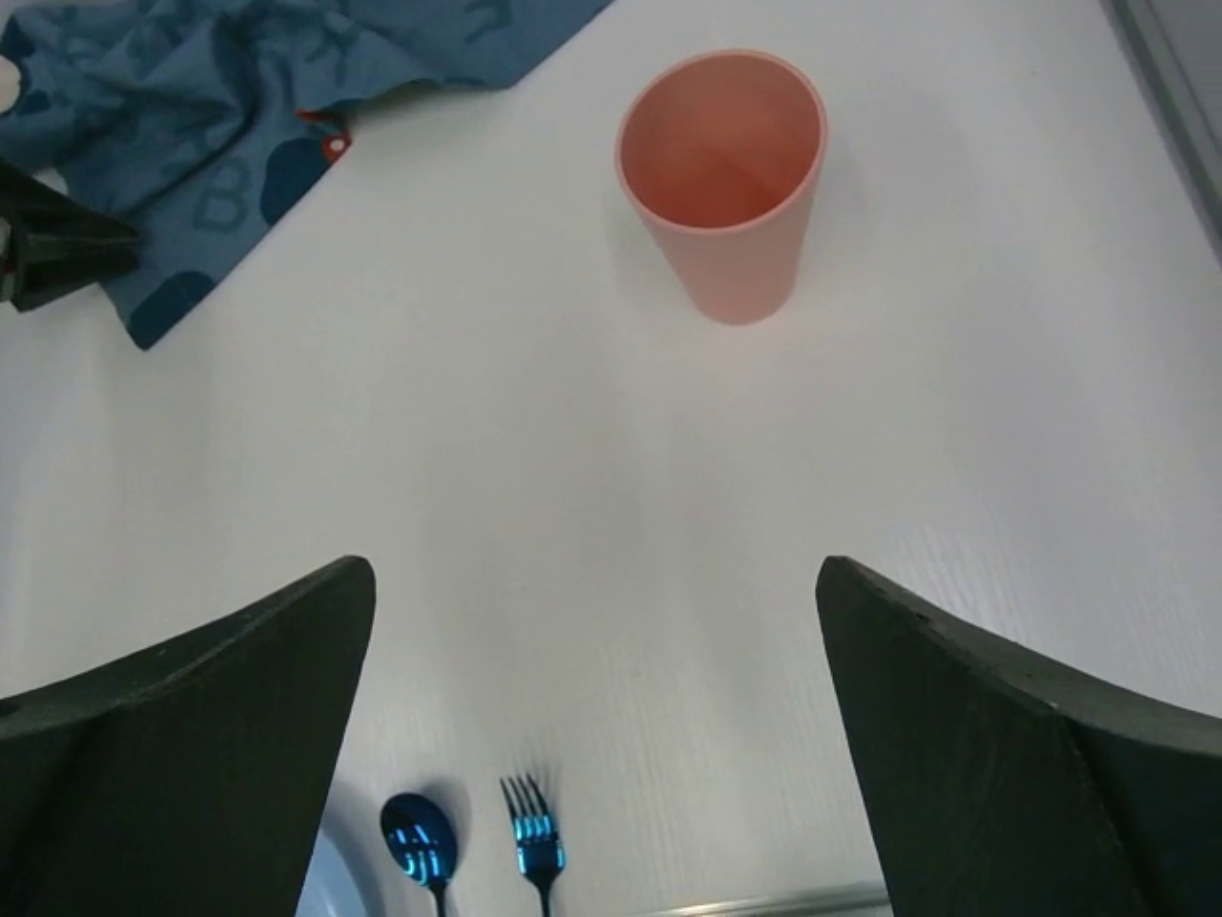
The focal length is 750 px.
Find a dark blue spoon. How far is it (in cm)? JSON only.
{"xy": [422, 841], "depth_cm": 37.9}
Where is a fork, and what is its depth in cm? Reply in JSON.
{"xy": [537, 835], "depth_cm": 38.4}
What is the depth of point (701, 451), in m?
0.408
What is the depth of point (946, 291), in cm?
39.5
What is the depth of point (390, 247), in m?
0.483
